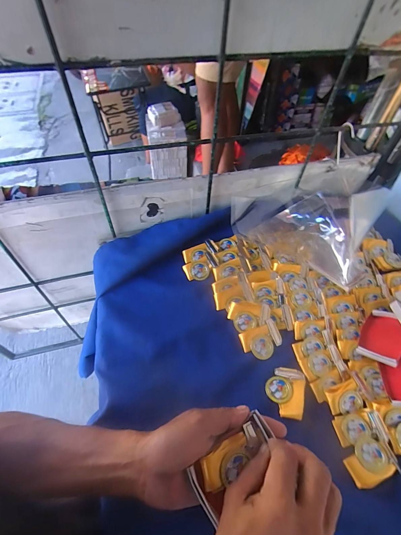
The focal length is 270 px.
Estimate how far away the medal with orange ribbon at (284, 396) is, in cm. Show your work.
Endpoints: (285, 367), (285, 418)
Physical size ≈ 7.7 cm
Size in pixels = 418 − 367 = 51 px
Depth = focal length × physical size ÷ size in pixels = 270 × 7.7 ÷ 51 = 40.8 cm
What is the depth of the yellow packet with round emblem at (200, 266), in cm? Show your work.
Endpoints: (185, 275), (216, 257)
Physical size ≈ 7.0 cm
Size in pixels = √((216 − 185)² + (275 − 257)²) = 36 px
Depth = focal length × physical size ÷ size in pixels = 270 × 7.0 ÷ 36 = 52.5 cm
